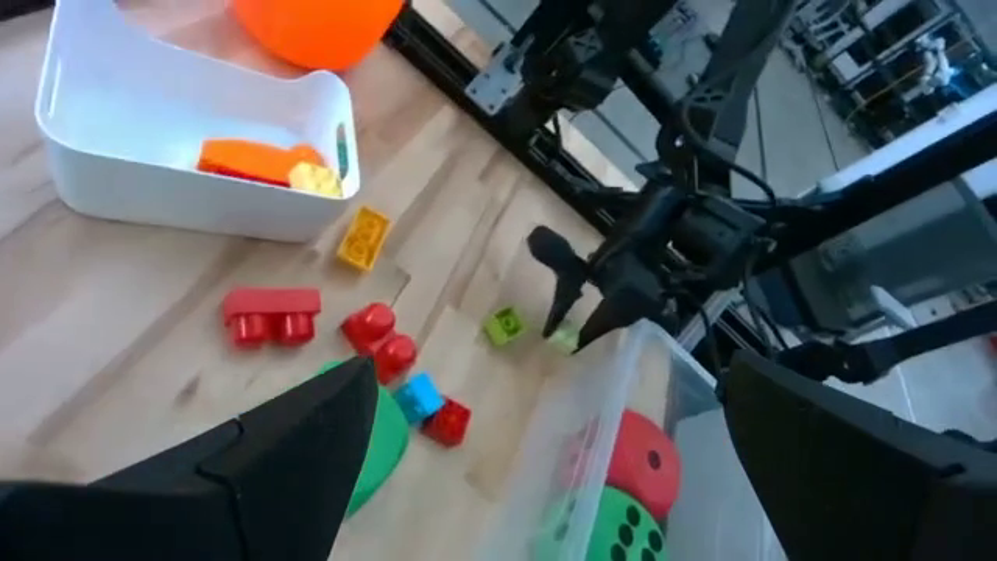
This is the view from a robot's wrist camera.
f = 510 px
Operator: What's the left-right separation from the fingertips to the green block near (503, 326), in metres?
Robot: left 0.011
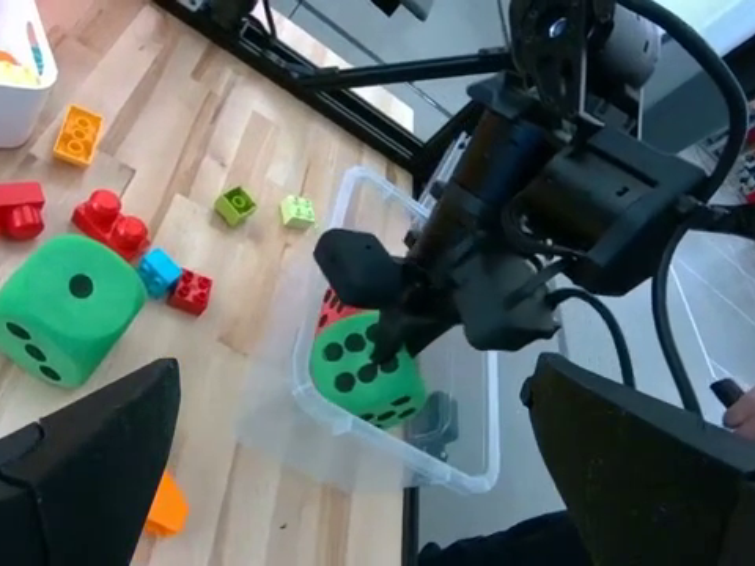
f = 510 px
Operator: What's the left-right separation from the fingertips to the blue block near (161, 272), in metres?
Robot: left 0.136
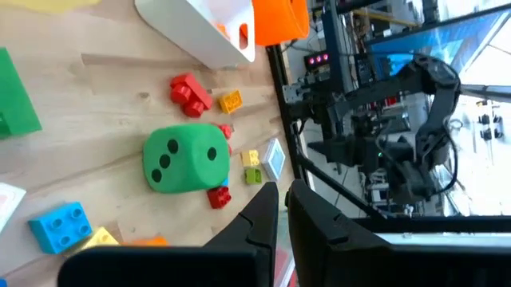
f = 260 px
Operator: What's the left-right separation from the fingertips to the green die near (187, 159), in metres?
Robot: left 0.088
